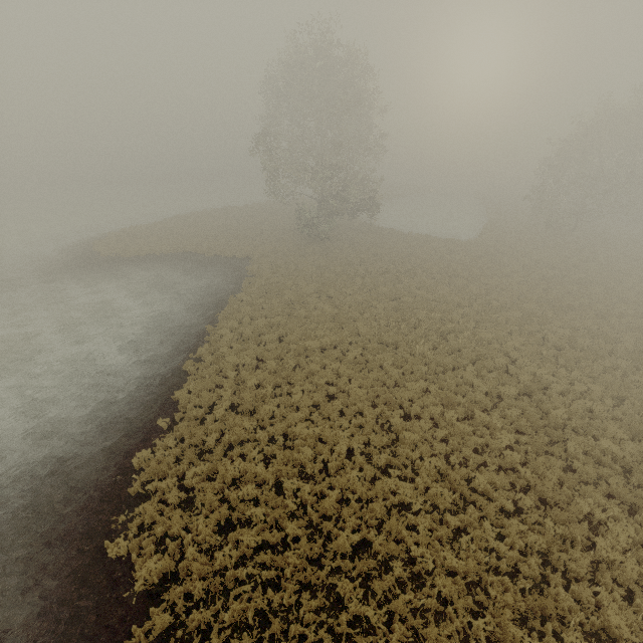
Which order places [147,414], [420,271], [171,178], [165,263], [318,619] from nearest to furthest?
[318,619] < [147,414] < [420,271] < [165,263] < [171,178]

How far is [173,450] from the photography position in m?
11.5

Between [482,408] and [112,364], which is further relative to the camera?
[112,364]

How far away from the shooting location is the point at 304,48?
90.2 ft

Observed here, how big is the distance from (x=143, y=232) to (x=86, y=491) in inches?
1250

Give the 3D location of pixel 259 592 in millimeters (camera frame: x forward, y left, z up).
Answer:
(8289, 1593, -6981)

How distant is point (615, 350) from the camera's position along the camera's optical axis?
57.3 feet

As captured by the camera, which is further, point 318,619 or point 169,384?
point 169,384

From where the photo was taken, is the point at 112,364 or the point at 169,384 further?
the point at 112,364

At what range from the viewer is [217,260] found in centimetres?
2988

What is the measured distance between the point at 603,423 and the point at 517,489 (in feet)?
19.9

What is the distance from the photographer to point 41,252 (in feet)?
102

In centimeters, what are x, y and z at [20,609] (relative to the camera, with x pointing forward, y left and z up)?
(796, 745, -713)

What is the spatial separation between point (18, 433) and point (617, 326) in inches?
1230

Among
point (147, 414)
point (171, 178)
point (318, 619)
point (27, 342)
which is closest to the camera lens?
point (318, 619)

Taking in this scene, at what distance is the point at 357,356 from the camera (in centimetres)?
1662

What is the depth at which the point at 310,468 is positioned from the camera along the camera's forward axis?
11266 millimetres

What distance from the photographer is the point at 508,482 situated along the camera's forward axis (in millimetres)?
10891
